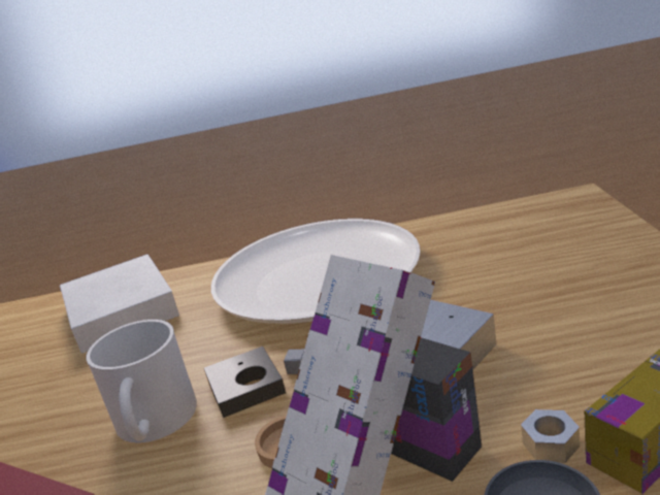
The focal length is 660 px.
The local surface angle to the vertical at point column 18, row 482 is 90 deg.
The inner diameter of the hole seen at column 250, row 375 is 3 centimeters.
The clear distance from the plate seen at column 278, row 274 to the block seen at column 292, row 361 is 5 centimeters.
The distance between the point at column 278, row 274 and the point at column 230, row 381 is 26 centimeters.
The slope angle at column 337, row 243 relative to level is 15 deg.
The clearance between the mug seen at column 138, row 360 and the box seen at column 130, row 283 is 15 centimeters.
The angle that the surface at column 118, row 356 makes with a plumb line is 0 deg.
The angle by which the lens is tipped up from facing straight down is 66 deg.
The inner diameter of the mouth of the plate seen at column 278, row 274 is 27 centimeters.
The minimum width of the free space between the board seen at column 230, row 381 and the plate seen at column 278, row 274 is 4 centimeters.
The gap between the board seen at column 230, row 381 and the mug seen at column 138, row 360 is 2 centimeters.
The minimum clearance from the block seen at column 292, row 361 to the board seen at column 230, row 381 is 1 centimeter.
